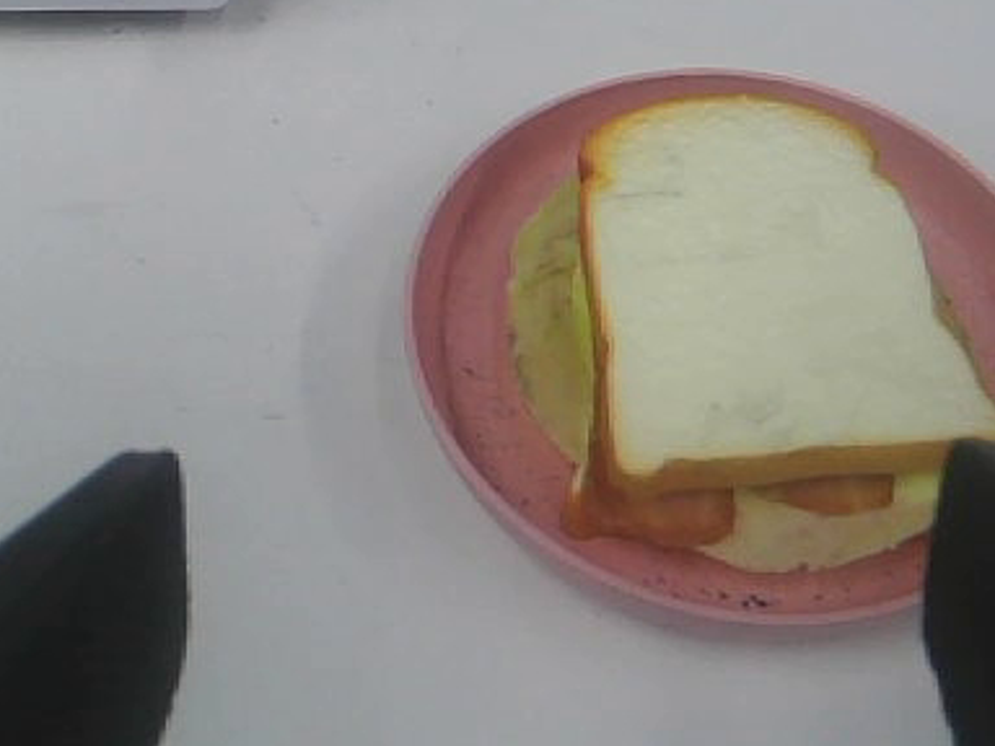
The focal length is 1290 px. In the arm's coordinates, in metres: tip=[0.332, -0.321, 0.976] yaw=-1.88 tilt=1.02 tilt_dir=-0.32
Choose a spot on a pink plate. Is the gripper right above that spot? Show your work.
Pink plate: pixel (444, 330)
Going straight down, the gripper lands: below the image
Offset right in the image ≈ -0.025 m
Offset up in the image ≈ 0.173 m
Image right, in the arm's axes = (cos(yaw), sin(yaw)) = (cos(-1.88), sin(-1.88)) = (-0.304, -0.953)
Image up, in the arm's axes = (-sin(yaw), cos(yaw)) = (0.953, -0.304)
Move = offset right × image right + offset up × image up = -0.025 × (-0.304, -0.953) + 0.173 × (0.953, -0.304) = (0.172, -0.029) m
New position = tip + move = (0.332, -0.321) + (0.172, -0.029) = (0.504, -0.350) m
Distance to move = √(0.172² + (-0.029)²) = 0.174 m
Lined up (within 0.02 m)? 0.174 ≥ 0.02, so no
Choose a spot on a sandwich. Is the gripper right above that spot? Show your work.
Sandwich: pixel (768, 309)
Going straight down, the gripper lands: below the image
Offset right in the image ≈ 0.071 m
Offset up in the image ≈ 0.156 m
Image right, in the arm's axes = (cos(yaw), sin(yaw)) = (cos(-1.88), sin(-1.88)) = (-0.304, -0.953)
Image up, in the arm's axes = (-sin(yaw), cos(yaw)) = (0.953, -0.304)
Move = offset right × image right + offset up × image up = 0.071 × (-0.304, -0.953) + 0.156 × (0.953, -0.304) = (0.127, -0.115) m
New position = tip + move = (0.332, -0.321) + (0.127, -0.115) = (0.459, -0.436) m
Distance to move = √(0.127² + (-0.115)²) = 0.171 m
Lined up (within 0.02 m)? 0.171 ≥ 0.02, so no
